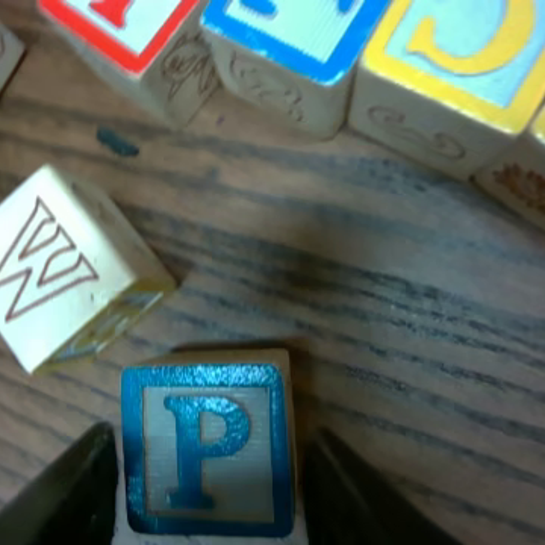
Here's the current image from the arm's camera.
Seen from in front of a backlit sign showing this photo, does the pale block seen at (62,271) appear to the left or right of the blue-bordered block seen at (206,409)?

left

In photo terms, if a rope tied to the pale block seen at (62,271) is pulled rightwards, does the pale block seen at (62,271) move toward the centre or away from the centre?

toward the centre

